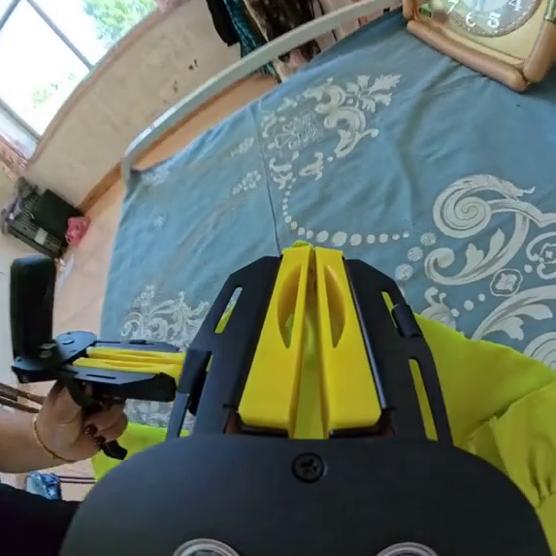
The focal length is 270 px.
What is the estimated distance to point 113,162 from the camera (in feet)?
9.11

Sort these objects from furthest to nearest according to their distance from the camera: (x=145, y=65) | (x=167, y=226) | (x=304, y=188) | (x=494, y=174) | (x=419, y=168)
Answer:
1. (x=145, y=65)
2. (x=167, y=226)
3. (x=304, y=188)
4. (x=419, y=168)
5. (x=494, y=174)

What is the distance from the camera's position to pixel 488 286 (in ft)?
0.64

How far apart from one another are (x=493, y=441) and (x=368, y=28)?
74.3 centimetres

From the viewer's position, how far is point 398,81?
351mm

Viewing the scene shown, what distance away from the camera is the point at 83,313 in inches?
82.18

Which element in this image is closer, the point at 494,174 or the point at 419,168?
the point at 494,174

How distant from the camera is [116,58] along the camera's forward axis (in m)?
1.81

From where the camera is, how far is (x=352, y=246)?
11.35 inches

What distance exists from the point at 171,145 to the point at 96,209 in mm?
1484

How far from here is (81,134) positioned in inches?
92.90

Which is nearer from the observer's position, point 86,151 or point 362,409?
point 362,409

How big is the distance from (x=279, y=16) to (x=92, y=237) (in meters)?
2.83

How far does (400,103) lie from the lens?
0.33m

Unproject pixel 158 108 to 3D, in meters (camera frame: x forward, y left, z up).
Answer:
(2.344, 1.286, 1.707)

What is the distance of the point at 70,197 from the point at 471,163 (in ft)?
13.97

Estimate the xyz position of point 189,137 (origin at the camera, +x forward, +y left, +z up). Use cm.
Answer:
(224.4, 84.5, 127.0)

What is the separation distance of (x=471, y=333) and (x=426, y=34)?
1.815 ft

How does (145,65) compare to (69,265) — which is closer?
(145,65)

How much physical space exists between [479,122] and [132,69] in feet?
9.78

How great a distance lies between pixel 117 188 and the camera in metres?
2.86

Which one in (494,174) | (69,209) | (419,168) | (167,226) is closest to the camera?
(494,174)

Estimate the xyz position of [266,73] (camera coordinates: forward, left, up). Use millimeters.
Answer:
(1754, 133, 1582)
